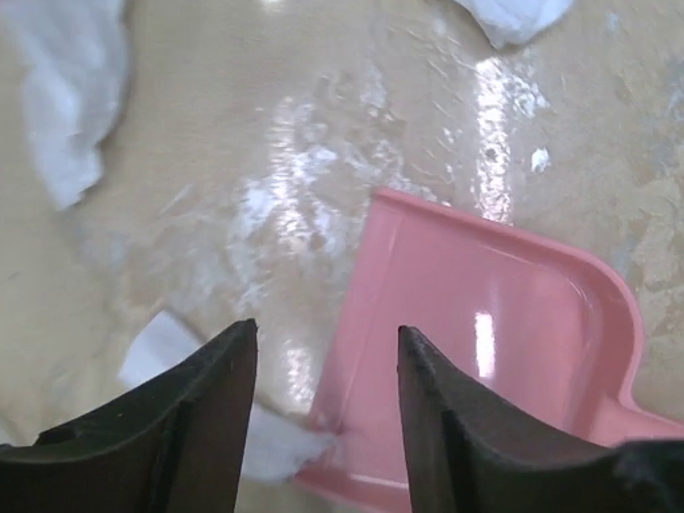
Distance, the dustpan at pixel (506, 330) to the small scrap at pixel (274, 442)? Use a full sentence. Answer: The dustpan at pixel (506, 330) and the small scrap at pixel (274, 442) sit about 12.2 cm from each other.
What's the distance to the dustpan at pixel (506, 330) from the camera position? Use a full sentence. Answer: From the viewpoint of this photo, the dustpan at pixel (506, 330) is 24.3 cm away.
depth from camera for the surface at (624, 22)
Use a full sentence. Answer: The distance between the lens and the surface at (624, 22) is 23.2 cm.
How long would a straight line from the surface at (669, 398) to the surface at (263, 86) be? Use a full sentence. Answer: Measured in 3D, the distance from the surface at (669, 398) to the surface at (263, 86) is 24.2 cm.
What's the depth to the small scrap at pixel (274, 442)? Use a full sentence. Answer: From where the picture was taken, the small scrap at pixel (274, 442) is about 24.9 cm away.
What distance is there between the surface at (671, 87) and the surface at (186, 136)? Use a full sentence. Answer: The estimated distance from the surface at (186, 136) to the surface at (671, 87) is 22.6 cm.
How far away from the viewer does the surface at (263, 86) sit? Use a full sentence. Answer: As far as I can tell, the surface at (263, 86) is 24.1 cm from the camera.
